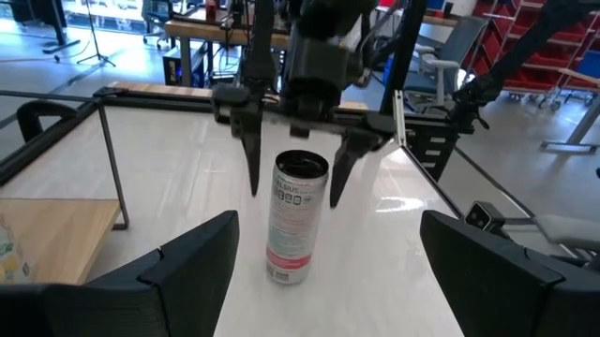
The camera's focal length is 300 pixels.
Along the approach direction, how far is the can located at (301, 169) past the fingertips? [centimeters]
Roughly 18.0 cm ahead of the tips.

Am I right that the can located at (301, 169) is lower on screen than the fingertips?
No.

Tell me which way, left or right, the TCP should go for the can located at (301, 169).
Left for the can located at (301, 169).

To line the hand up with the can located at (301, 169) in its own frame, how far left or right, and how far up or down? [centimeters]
Move the gripper 1.2 cm to the left and 4.4 cm down.

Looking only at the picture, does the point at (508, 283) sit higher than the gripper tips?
No.

